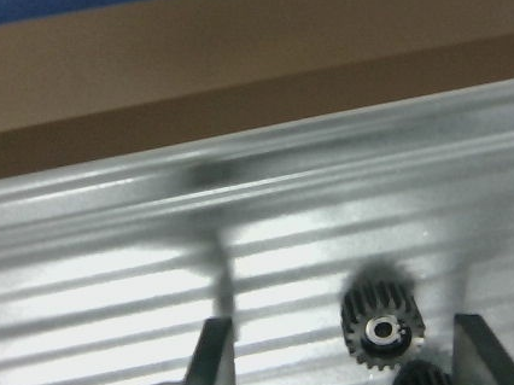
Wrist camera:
width of the gear at pixel (x=383, y=324): 0.8 inches
the gear at pixel (x=383, y=324) range from camera: 6.0 inches
